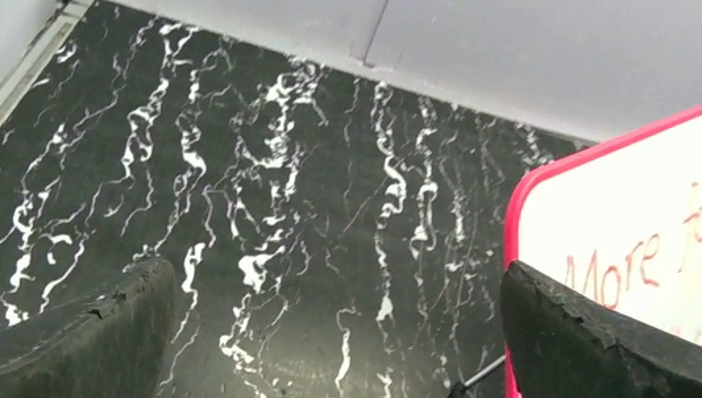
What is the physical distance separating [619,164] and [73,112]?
494mm

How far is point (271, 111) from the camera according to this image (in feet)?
2.152

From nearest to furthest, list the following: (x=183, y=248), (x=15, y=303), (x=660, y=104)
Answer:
1. (x=15, y=303)
2. (x=183, y=248)
3. (x=660, y=104)

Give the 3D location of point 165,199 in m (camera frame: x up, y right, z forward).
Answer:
(-0.001, -0.172, 0.525)

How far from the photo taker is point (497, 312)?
55.9 cm

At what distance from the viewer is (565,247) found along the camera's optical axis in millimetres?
304

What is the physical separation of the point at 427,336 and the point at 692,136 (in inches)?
10.47

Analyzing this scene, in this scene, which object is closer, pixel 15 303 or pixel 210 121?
pixel 15 303

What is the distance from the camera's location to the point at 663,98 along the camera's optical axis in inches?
31.59

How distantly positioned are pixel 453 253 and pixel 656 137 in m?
0.274

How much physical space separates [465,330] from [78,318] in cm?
47.2

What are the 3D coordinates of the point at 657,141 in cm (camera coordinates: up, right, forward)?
(3.6, 19.1, 35.5)

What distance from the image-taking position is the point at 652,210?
0.366m

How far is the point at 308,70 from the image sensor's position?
73.3 cm

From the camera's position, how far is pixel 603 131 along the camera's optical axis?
0.842 meters

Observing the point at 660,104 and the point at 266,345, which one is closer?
the point at 266,345

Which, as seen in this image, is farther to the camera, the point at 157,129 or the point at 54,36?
the point at 54,36

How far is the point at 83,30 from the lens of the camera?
648 mm

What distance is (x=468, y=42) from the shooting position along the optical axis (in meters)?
0.755

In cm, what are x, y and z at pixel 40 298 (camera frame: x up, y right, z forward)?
(-7.6, -23.7, 42.8)

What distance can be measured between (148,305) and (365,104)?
61.3 centimetres

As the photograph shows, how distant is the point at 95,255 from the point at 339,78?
1.295 feet

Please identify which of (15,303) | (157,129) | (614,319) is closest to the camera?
(614,319)
